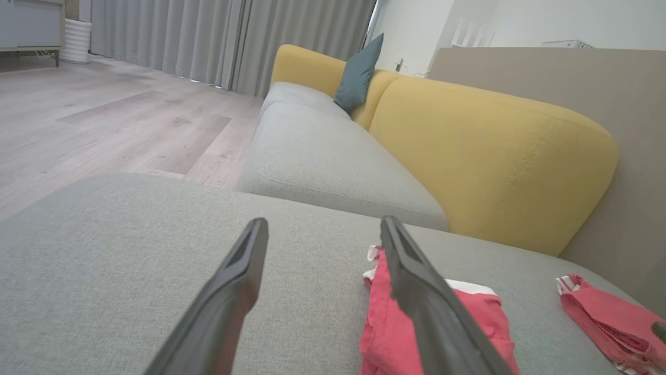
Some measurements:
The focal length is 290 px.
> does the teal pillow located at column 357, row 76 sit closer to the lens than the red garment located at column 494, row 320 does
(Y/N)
N
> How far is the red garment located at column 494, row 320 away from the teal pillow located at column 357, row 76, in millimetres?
1842 millimetres
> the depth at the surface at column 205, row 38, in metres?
3.261 metres
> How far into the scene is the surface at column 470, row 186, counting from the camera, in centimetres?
79.9 centimetres
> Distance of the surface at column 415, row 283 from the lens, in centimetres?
7.5 centimetres
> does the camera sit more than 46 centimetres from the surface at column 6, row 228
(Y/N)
N
